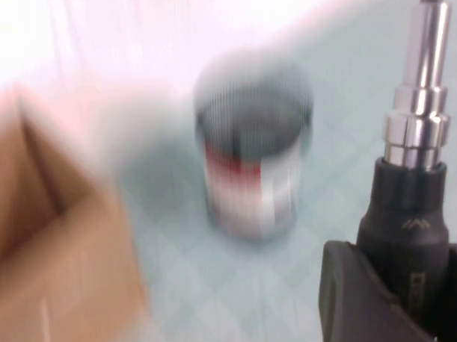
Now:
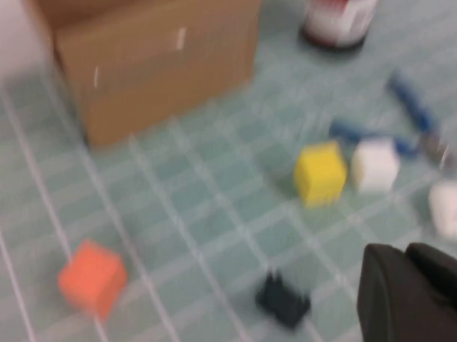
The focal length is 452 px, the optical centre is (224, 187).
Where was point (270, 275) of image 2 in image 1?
out of view
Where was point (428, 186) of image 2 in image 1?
out of view
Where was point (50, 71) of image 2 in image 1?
out of view
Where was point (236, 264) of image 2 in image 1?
out of view
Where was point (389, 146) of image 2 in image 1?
out of view
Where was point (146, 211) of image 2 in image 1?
out of view
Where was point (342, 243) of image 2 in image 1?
out of view
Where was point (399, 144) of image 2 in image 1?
out of view
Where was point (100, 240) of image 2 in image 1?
out of view
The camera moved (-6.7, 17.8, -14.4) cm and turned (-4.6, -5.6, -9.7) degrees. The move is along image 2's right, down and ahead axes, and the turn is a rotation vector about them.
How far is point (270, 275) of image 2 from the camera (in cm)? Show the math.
In image 1: out of view, so can't triangulate
Estimated depth ≈ 37.4 cm
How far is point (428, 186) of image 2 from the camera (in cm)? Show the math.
In image 1: out of view, so can't triangulate
Estimated depth ≈ 43.5 cm
